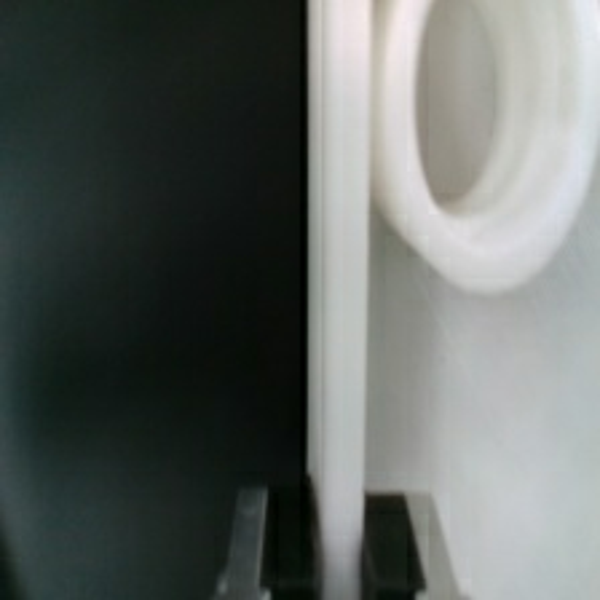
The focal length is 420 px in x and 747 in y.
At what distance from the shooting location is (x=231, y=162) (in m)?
0.10

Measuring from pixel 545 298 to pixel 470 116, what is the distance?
0.03 metres

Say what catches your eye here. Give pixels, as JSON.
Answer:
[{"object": "round leg socket", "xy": [483, 162]}]

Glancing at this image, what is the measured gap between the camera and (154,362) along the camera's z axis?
0.346 feet

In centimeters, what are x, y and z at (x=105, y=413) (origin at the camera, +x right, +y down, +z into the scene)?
(-4.9, 1.7, 10.6)

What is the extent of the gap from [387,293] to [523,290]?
3.6 centimetres

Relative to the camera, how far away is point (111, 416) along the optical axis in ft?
0.35

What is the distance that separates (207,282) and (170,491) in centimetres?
3.3

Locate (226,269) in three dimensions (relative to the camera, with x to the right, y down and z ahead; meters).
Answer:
(-0.019, -0.004, 0.104)

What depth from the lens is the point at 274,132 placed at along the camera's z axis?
0.10m

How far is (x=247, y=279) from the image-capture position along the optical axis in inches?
4.14

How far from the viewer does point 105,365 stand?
104mm

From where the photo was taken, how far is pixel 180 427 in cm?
10.8

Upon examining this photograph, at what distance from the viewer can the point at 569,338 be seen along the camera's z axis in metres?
0.11

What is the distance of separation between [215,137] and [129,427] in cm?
4.6
